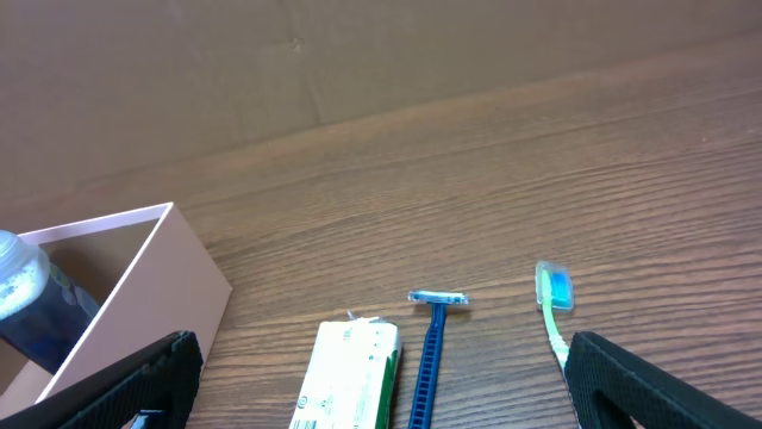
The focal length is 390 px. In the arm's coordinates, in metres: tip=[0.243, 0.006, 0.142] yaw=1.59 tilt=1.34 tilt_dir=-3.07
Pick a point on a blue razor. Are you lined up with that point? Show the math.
Blue razor: at (437, 299)
Going straight down, the gripper lands: below the image
Offset right in the image ≈ 0.012 m
Offset up in the image ≈ 0.132 m
Image right, in the arm's axes = (cos(yaw), sin(yaw)) = (cos(1.59), sin(1.59)) = (-0.019, 1.000)
Image up, in the arm's axes = (-sin(yaw), cos(yaw)) = (-1.000, -0.019)
Move = offset right × image right + offset up × image up = 0.012 × (-0.019, 1.000) + 0.132 × (-1.000, -0.019) = (-0.132, 0.009) m
Target = tip + move = (0.243, 0.006) + (-0.132, 0.009) = (0.111, 0.015) m
Distance to move = √((-0.132)² + 0.009²) = 0.132 m
Lined up (within 0.02 m)? 0.132 ≥ 0.02, so no
